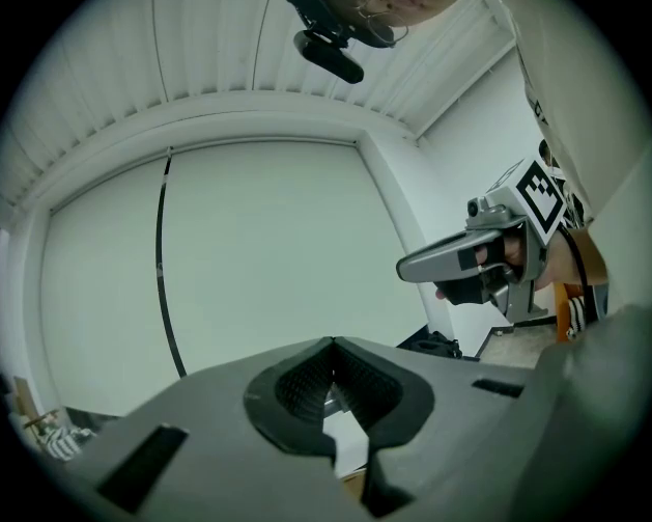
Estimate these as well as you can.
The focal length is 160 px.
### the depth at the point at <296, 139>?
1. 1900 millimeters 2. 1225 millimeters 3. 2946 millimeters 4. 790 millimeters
2

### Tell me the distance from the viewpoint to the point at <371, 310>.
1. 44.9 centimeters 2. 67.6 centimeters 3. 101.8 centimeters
3

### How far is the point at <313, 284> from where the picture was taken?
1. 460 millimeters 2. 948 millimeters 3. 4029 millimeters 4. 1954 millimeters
2

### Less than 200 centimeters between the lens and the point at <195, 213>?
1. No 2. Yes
2

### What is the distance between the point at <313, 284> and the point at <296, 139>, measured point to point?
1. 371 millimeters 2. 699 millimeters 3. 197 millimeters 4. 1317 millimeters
4

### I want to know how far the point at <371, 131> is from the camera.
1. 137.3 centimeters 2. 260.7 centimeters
1

